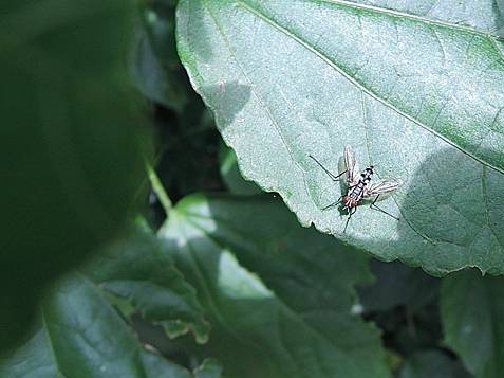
Looking at the fly, how wide is it? -> 1.1 centimeters
How wide does the leaf stem measure? -> 0.2 centimeters
The fly — how long is it? -> 1.7 centimeters
